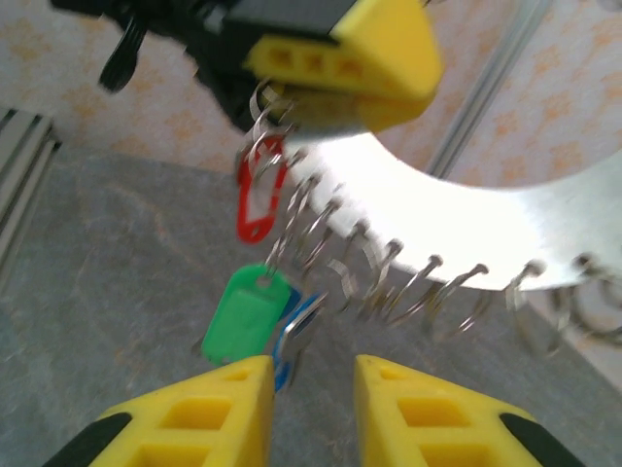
Prompt: Say which is nearer to the lens: the surface at (x=51, y=193) or the surface at (x=510, y=227).
Response: The surface at (x=510, y=227)

Prompt: What distance separates the surface at (x=360, y=29) from the camera?
Response: 11.0 cm

Prompt: what depth is the surface at (x=429, y=255) at
Response: 10.1 cm

Prompt: For the surface at (x=420, y=235) and the surface at (x=110, y=383), whose distance to the camera is larger?
Response: The surface at (x=110, y=383)

Prompt: Checking: how far is the surface at (x=570, y=136) from my camera right now?
Response: 63.0 cm

